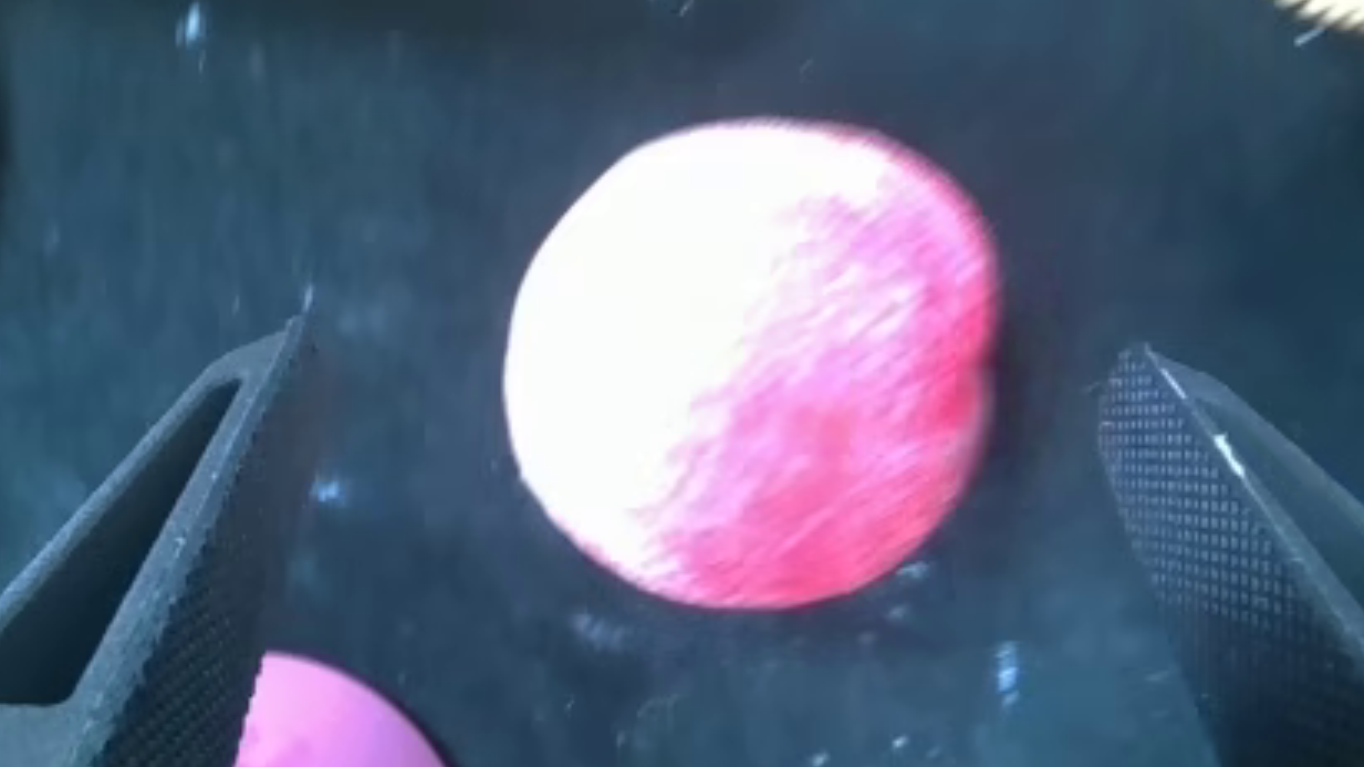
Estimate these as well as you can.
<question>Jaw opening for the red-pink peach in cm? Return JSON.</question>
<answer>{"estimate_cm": 6.1}</answer>
